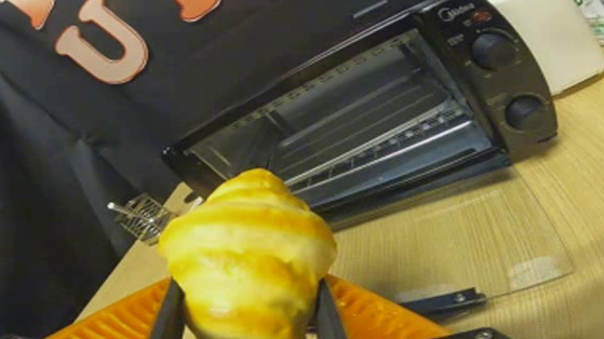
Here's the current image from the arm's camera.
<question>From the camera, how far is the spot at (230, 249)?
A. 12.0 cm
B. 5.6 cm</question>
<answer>A</answer>
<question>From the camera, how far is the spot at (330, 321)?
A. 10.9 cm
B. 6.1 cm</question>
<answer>A</answer>
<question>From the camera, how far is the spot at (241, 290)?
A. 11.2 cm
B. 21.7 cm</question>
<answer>A</answer>
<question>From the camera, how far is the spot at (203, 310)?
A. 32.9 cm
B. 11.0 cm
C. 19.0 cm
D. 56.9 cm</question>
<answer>B</answer>
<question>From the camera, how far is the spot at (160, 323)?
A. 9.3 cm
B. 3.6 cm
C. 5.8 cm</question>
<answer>A</answer>
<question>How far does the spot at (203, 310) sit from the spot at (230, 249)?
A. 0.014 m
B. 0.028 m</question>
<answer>B</answer>
